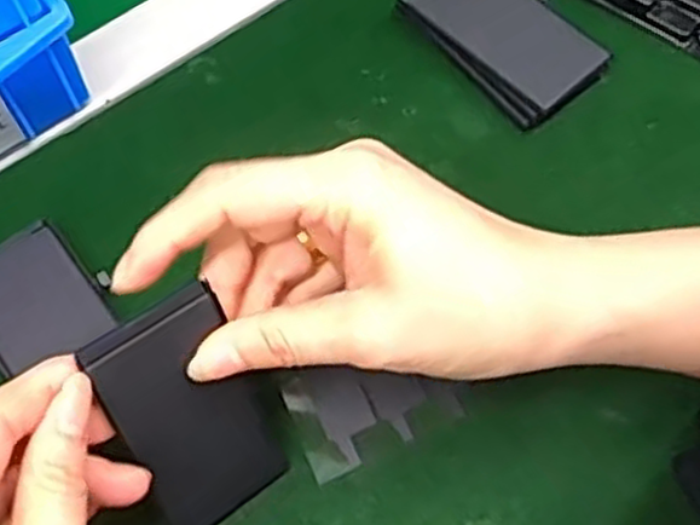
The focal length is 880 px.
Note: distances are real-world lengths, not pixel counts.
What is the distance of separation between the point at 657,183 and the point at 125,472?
0.241 meters

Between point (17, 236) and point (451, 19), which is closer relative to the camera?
point (17, 236)

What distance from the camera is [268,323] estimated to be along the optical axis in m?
0.268

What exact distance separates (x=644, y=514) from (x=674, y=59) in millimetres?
196

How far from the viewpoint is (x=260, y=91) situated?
39.0 centimetres

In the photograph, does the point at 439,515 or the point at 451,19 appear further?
the point at 451,19

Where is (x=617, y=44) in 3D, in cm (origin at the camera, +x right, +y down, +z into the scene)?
(12.0, -9.9, 39.5)

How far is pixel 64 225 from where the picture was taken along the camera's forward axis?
364 millimetres

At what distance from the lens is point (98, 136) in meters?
0.381

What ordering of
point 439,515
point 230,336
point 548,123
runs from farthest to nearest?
point 548,123 → point 439,515 → point 230,336

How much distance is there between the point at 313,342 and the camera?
0.263 m

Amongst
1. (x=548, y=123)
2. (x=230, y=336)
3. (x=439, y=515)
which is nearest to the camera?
(x=230, y=336)

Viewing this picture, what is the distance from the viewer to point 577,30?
38.6cm

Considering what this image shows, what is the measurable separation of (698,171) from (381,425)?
17.0 centimetres

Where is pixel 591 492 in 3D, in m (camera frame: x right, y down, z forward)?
(0.083, 0.078, 0.324)

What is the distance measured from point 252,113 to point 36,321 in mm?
128

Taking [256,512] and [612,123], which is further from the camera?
[612,123]

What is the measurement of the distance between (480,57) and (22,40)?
0.632 feet

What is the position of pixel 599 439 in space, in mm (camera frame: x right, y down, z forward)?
(88, 61, 331)

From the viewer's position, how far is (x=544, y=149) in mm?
380

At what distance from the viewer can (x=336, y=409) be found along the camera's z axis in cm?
33.3

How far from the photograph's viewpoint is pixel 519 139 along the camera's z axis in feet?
1.248

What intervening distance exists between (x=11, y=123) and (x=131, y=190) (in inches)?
2.30
